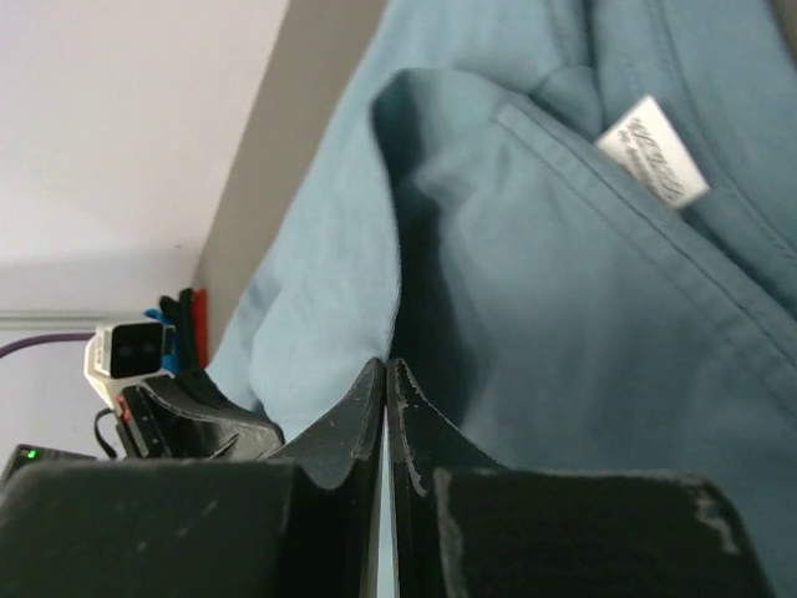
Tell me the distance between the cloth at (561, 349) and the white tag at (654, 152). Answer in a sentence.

The segment joining the cloth at (561, 349) and the white tag at (654, 152) has a length of 5 centimetres.

